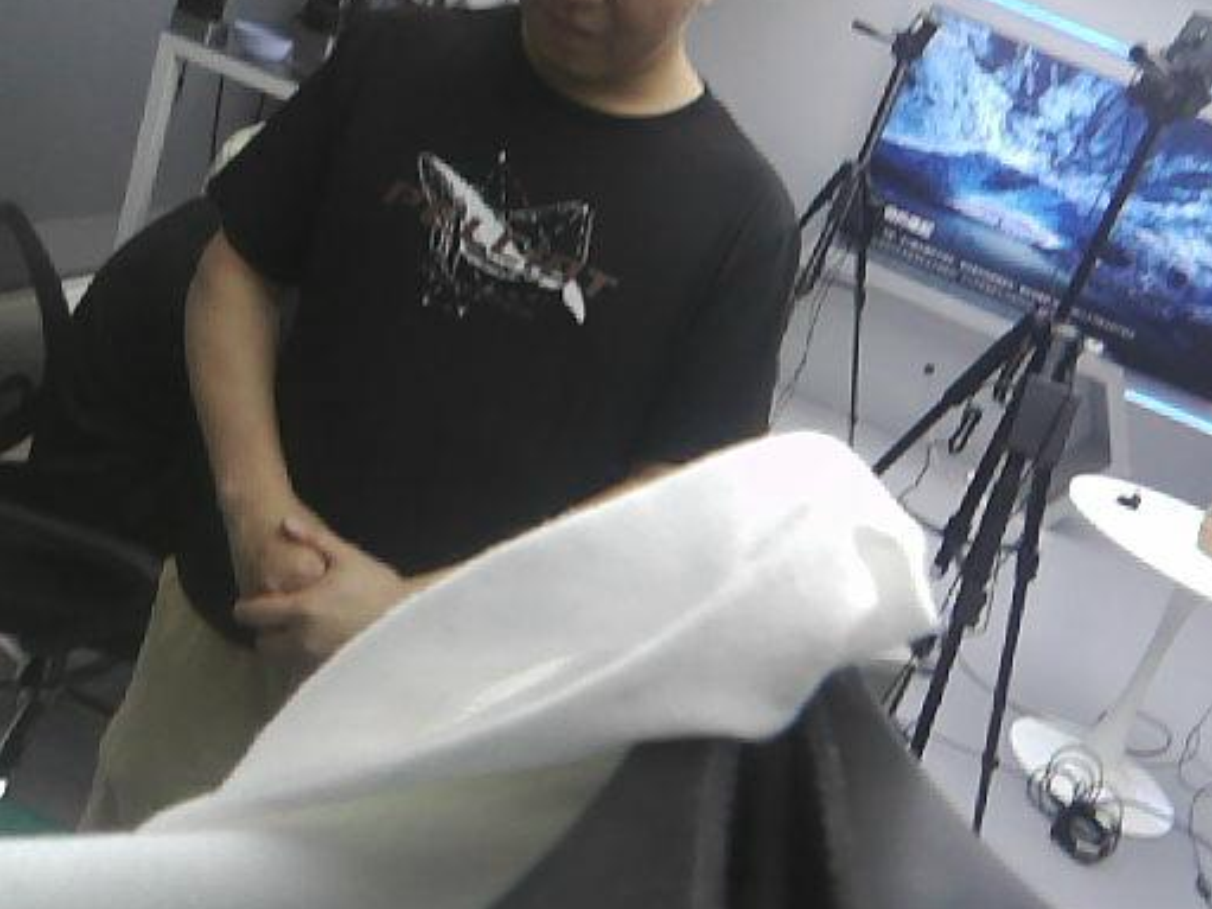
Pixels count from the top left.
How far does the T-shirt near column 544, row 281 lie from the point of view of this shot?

36.9 in

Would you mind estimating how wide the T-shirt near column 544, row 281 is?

17.3 in

